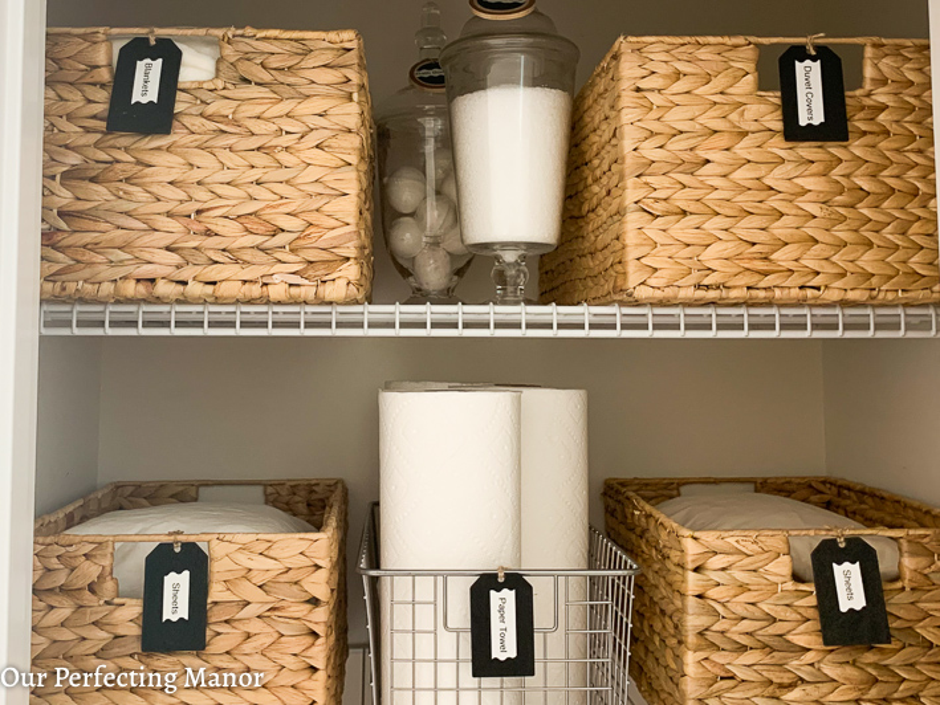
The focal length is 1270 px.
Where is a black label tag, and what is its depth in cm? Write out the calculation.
Position in the image: (175, 598)
Edges: (169, 651), (180, 543)
Span in the image = sqrt((180 - 169)**2 + (651 - 543)**2) = 109 px
True span ~ 8.8 cm
Depth = focal length * true span / span in the image = 1270 * 8.8 / 109 = 102.5 cm
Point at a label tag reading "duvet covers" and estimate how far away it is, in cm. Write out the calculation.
Position in the image: (813, 96)
Edges: (805, 47), (820, 141)
Span in the image = sqrt((820 - 805)**2 + (141 - 47)**2) = 95 px
True span ~ 8.2 cm
Depth = focal length * true span / span in the image = 1270 * 8.2 / 95 = 109.6 cm
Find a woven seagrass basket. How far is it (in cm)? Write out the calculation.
Position in the image: (212, 176)
Edges: (45, 192), (371, 158)
Span in the image = sqrt((371 - 45)**2 + (192 - 158)**2) = 328 px
True span ~ 27.5 cm
Depth = focal length * true span / span in the image = 1270 * 27.5 / 328 = 106.5 cm
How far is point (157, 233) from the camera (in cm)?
105.8
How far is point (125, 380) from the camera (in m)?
1.41
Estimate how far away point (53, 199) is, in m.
1.06
